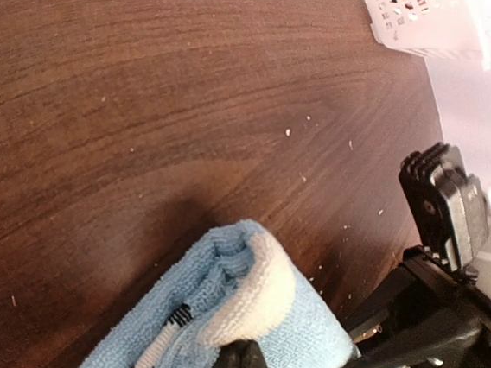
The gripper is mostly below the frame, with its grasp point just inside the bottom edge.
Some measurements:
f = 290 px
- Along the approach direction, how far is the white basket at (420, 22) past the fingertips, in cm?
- 17.4 cm.
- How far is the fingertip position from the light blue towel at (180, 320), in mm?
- 25 mm.
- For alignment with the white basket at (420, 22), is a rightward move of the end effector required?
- Yes.
